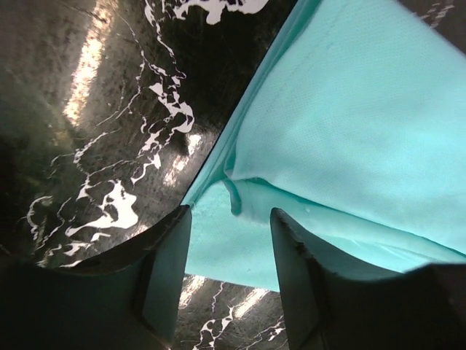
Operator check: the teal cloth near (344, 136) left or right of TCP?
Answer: right
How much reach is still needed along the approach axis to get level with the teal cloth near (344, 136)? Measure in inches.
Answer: 2.1
